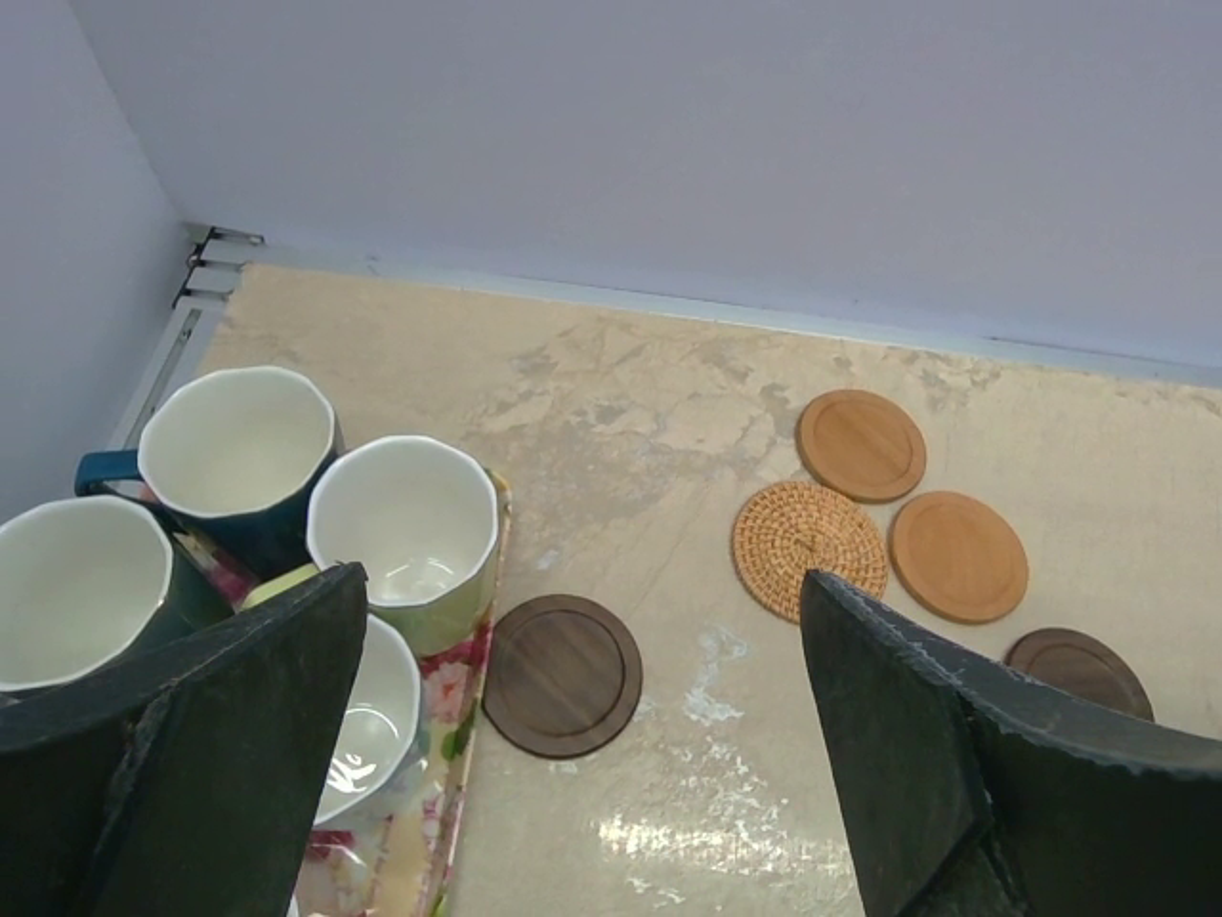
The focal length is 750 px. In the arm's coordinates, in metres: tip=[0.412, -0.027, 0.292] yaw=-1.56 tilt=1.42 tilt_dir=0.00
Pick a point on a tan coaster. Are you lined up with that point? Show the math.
Tan coaster: at (860, 444)
Going straight down, the gripper lands at: (552, 806)
Gap right in the picture ≈ 0.199 m
Gap up in the picture ≈ 0.230 m
Picture right, in the arm's axes = (cos(yaw), sin(yaw)) = (cos(-1.56), sin(-1.56)) = (0.011, -1.000)
Picture up, in the arm's axes = (-sin(yaw), cos(yaw)) = (1.000, 0.011)
Move = gap right × picture right + gap up × picture up = 0.199 × (0.011, -1.000) + 0.230 × (1.000, 0.011) = (0.232, -0.196) m
New position = tip + move = (0.412, -0.027) + (0.232, -0.196) = (0.644, -0.223) m
Length of the move = √(0.232² + (-0.196)²) = 0.304 m
Lined up (within 0.02 m)? 0.304 ≥ 0.02, so no
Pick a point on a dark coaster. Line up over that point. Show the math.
Dark coaster: at (562, 696)
Going straight down, the gripper lands at: (552, 806)
Gap right in the picture ≈ 0.003 m
Gap up in the picture ≈ 0.055 m
Picture right, in the arm's axes = (cos(yaw), sin(yaw)) = (cos(-1.56), sin(-1.56)) = (0.011, -1.000)
Picture up, in the arm's axes = (-sin(yaw), cos(yaw)) = (1.000, 0.011)
Move = gap right × picture right + gap up × picture up = 0.003 × (0.011, -1.000) + 0.055 × (1.000, 0.011) = (0.055, -0.002) m
New position = tip + move = (0.412, -0.027) + (0.055, -0.002) = (0.467, -0.029) m
Length of the move = √(0.055² + (-0.002)²) = 0.055 m
Lined up to begin with (within 0.02 m)? 0.055 ≥ 0.02, so no
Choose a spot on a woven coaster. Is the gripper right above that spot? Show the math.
Woven coaster: at (795, 526)
Going straight down, the gripper lands at: (552, 806)
Gap right in the picture ≈ 0.146 m
Gap up in the picture ≈ 0.164 m
Picture right, in the arm's axes = (cos(yaw), sin(yaw)) = (cos(-1.56), sin(-1.56)) = (0.011, -1.000)
Picture up, in the arm's axes = (-sin(yaw), cos(yaw)) = (1.000, 0.011)
Move = gap right × picture right + gap up × picture up = 0.146 × (0.011, -1.000) + 0.164 × (1.000, 0.011) = (0.166, -0.144) m
New position = tip + move = (0.412, -0.027) + (0.166, -0.144) = (0.578, -0.171) m
Length of the move = √(0.166² + (-0.144)²) = 0.220 m
Lined up (within 0.02 m)? 0.220 ≥ 0.02, so no
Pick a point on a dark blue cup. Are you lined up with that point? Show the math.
Dark blue cup: at (231, 457)
Going straight down, the gripper lands at: (552, 806)
Gap right in the picture ≈ -0.166 m
Gap up in the picture ≈ 0.142 m
Picture right, in the arm's axes = (cos(yaw), sin(yaw)) = (cos(-1.56), sin(-1.56)) = (0.011, -1.000)
Picture up, in the arm's axes = (-sin(yaw), cos(yaw)) = (1.000, 0.011)
Move = gap right × picture right + gap up × picture up = -0.166 × (0.011, -1.000) + 0.142 × (1.000, 0.011) = (0.140, 0.168) m
New position = tip + move = (0.412, -0.027) + (0.140, 0.168) = (0.552, 0.141) m
Length of the move = √(0.140² + 0.168²) = 0.219 m
Lined up (within 0.02 m)? 0.219 ≥ 0.02, so no
